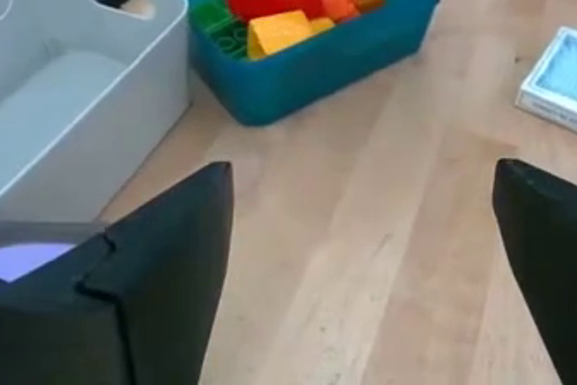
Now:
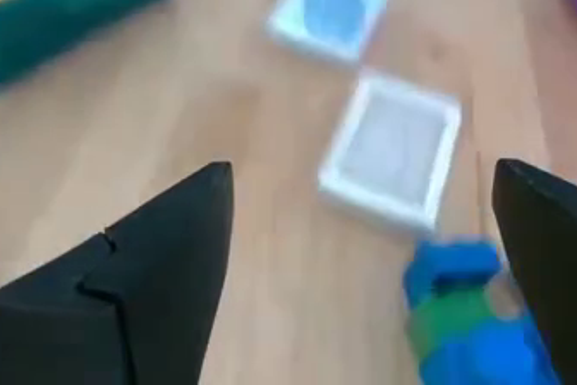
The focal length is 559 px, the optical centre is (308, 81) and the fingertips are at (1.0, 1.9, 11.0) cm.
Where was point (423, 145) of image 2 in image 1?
out of view
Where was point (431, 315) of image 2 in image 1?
out of view
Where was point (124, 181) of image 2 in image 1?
[391, 217]
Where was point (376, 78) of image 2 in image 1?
out of view
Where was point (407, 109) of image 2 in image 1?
out of view
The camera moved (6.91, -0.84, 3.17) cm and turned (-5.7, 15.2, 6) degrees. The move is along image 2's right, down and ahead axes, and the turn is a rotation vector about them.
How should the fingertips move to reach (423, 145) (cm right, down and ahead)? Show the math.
In image 1: out of view, so can't triangulate
Depth by eye ~ 33.0 cm
Right of the camera = (x - centre x) * depth / focal length = (423 - 308) * 33.0 / 559 = 6.8 cm
Down from the camera = (y - centre y) * depth / focal length = (145 - 81) * 33.0 / 559 = 3.8 cm
From the fingertips = (right, down, depth) - fingertips = (6.8, 3.8, 33.0) - (1.0, 1.9, 11.0) = (5.8, 1.9, 22.0) cm
Between the fingers? no
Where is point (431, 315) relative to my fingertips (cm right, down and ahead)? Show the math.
In image 1: out of view, so can't triangulate
Depth by eye ~ 24.5 cm
Right of the camera = (x - centre x) * depth / focal length = (431 - 308) * 24.5 / 559 = 5.4 cm
Down from the camera = (y - centre y) * depth / focal length = (315 - 81) * 24.5 / 559 = 10.3 cm
From the fingertips = (right, down, depth) - fingertips = (5.4, 10.3, 24.5) - (1.0, 1.9, 11.0) = (4.4, 8.4, 13.5) cm
Between the fingers? no
